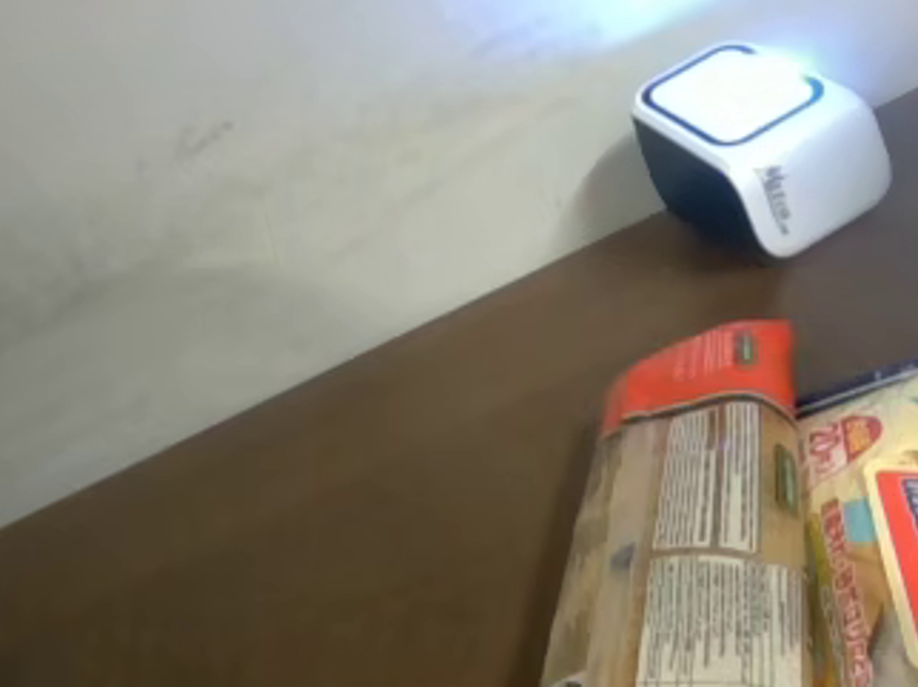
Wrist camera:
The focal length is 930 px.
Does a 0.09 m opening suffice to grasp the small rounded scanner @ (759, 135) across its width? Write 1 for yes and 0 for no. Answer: 0
